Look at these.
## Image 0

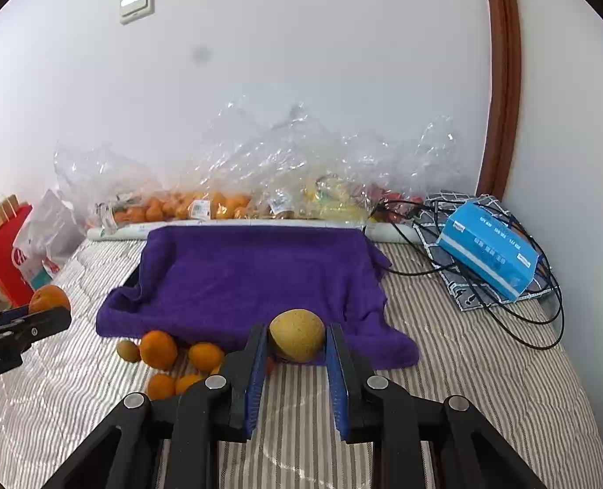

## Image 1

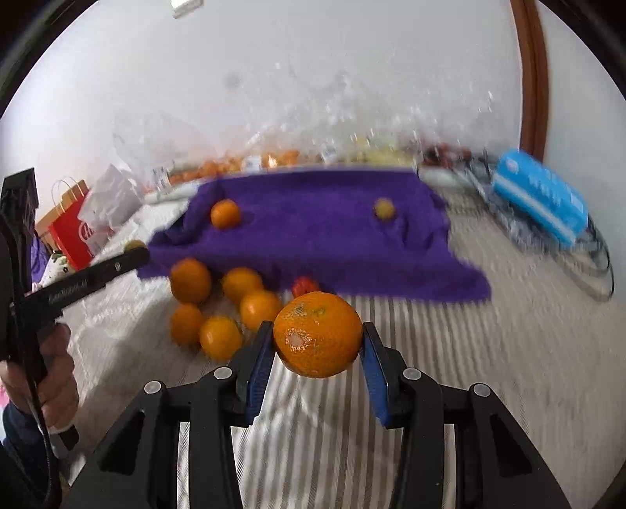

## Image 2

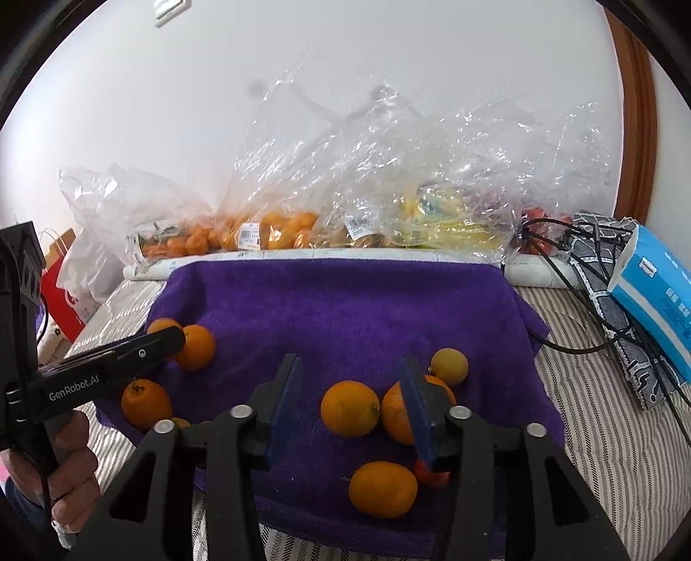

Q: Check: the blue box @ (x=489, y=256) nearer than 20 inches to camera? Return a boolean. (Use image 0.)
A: true
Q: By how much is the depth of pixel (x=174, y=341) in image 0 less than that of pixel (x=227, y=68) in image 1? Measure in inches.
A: 4.7 inches
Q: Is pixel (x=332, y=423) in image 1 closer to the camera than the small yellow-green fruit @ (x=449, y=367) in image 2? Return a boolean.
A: true
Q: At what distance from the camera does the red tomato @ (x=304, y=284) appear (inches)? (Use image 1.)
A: approx. 7.7 inches
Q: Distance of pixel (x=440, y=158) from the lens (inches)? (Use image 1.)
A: approx. 13.1 inches
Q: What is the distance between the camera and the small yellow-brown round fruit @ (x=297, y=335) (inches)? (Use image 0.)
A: approx. 4.4 inches
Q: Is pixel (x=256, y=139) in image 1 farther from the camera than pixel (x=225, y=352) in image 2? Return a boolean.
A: true
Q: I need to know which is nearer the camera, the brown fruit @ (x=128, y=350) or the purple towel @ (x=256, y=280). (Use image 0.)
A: the brown fruit
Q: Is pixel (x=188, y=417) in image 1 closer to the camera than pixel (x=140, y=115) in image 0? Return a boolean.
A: true
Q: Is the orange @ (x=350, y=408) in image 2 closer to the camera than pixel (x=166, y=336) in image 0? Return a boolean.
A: true
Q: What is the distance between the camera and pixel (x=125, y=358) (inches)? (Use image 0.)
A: approx. 9.7 inches
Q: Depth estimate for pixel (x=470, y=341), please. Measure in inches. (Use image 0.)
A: approx. 10.6 inches
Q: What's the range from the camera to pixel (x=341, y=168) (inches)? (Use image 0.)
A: approx. 17.9 inches
